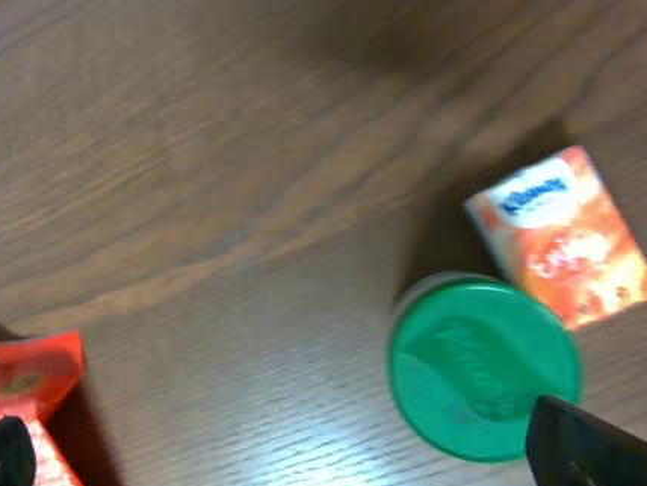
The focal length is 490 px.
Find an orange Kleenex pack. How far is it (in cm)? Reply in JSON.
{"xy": [546, 214], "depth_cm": 21.4}
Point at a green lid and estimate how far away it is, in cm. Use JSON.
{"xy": [481, 345], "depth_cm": 17.0}
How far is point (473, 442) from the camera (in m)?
0.172
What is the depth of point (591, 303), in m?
0.211
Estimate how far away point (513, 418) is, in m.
0.168
